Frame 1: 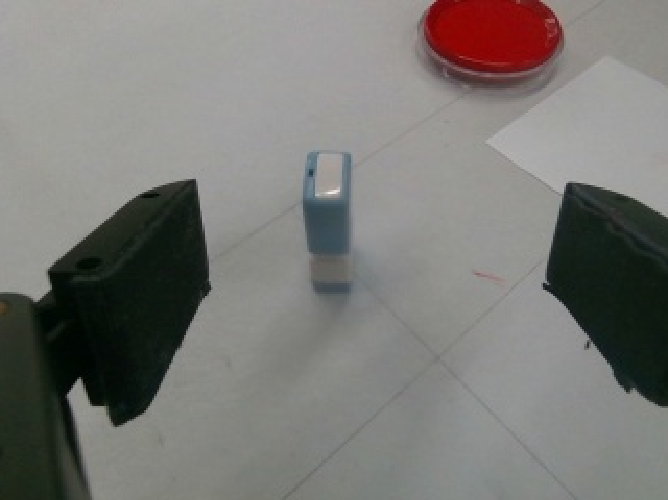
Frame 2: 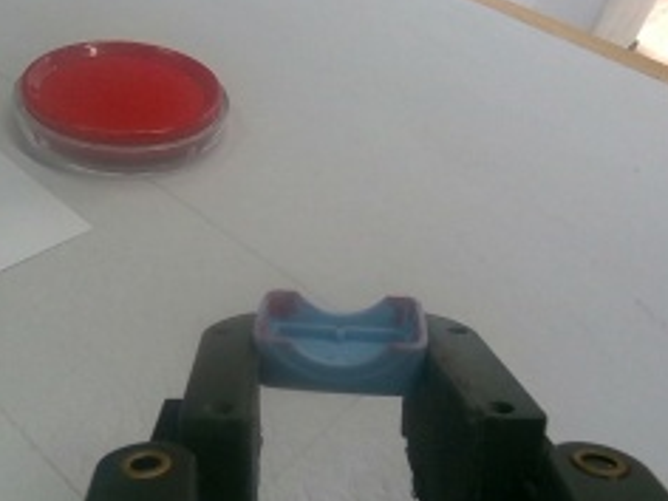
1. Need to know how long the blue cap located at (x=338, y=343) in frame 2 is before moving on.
~0.9 in.
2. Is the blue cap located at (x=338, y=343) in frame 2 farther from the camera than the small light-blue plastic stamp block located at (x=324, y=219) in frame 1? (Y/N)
N.
